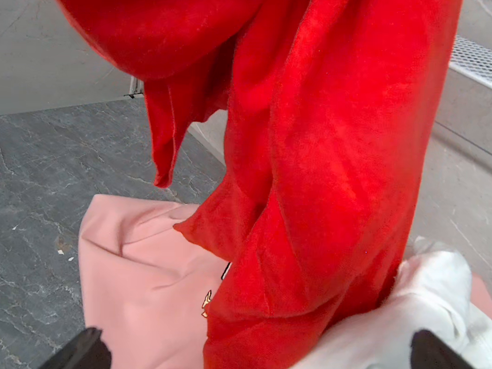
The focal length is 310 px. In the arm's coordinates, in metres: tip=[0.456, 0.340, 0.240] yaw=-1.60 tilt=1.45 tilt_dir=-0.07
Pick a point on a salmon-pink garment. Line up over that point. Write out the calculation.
Salmon-pink garment: at (146, 295)
Going straight down, the gripper lands: below the picture
Offset right in the picture ≈ -0.044 m
Offset up in the picture ≈ 0.144 m
Picture right, in the arm's axes = (cos(yaw), sin(yaw)) = (cos(-1.60), sin(-1.60)) = (-0.029, -1.000)
Picture up, in the arm's axes = (-sin(yaw), cos(yaw)) = (1.000, -0.029)
Move = offset right * picture right + offset up * picture up = -0.044 * (-0.029, -1.000) + 0.144 * (1.000, -0.029) = (0.145, 0.040) m
New position = tip + move = (0.456, 0.340) + (0.145, 0.040) = (0.601, 0.380) m
Length of the move = sqrt(0.145^2 + 0.040^2) = 0.150 m
Lined up before the move (within 0.02 m)? 0.150 >= 0.02, so no
